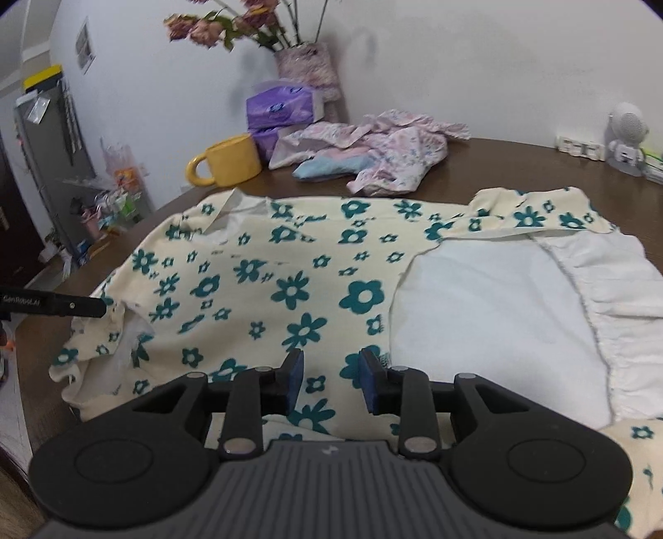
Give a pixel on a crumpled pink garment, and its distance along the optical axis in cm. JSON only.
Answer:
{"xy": [393, 153], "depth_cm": 37.5}

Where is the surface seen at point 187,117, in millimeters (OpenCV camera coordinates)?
(-561, -637, 998)

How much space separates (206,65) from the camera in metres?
0.798

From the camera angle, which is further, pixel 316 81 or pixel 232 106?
pixel 232 106

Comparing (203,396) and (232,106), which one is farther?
(232,106)

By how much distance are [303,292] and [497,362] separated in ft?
0.472

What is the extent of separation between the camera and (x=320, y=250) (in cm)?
27.6

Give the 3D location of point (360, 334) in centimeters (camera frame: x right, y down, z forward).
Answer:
(1.8, 3.3, 18.9)

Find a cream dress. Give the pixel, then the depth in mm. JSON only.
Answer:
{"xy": [290, 265], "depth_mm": 259}

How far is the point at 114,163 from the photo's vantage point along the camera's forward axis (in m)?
1.573

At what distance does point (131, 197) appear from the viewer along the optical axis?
146.4 cm

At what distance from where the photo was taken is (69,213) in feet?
5.956

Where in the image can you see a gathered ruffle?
(617, 299)

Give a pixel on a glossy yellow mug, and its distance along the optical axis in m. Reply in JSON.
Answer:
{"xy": [228, 162], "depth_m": 0.506}

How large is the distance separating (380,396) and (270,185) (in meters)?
0.447

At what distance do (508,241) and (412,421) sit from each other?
8.91 inches

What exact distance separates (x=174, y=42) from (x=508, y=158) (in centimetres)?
118.2

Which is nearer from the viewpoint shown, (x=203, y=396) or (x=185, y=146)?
(x=203, y=396)

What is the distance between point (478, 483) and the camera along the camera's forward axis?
1.69 inches

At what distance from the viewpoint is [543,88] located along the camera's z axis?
1.336 ft

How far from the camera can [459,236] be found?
248mm
